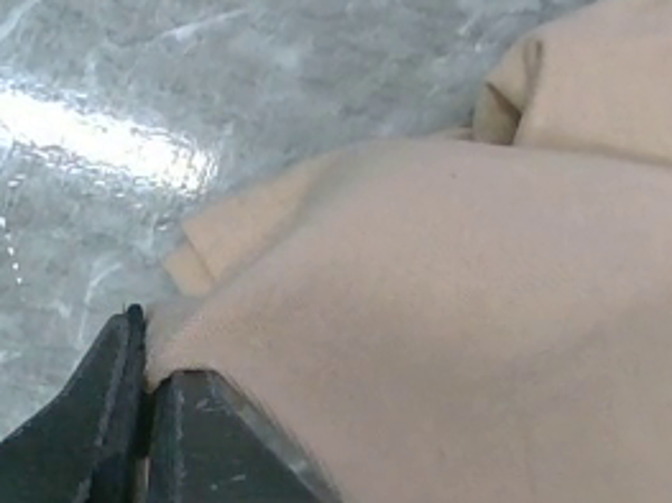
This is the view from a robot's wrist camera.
Need the closer of the spot at pixel [504, 486] and the spot at pixel [1, 483] to the camera. Tell me briefly. The spot at pixel [1, 483].
Of the spot at pixel [399, 463] and the spot at pixel [484, 77], which sits deeper in the scene? Tell me briefly. Probably the spot at pixel [484, 77].
Guess how far the spot at pixel [402, 458] is from the lens. Tell me briefly. 24.5 cm.
Give me the depth of the spot at pixel [440, 460]. Tell me briefly. Roughly 24.8 cm from the viewpoint.
Estimate the distance from the camera to the spot at pixel [489, 197]. Answer in a sentence. The depth is 23.6 cm.
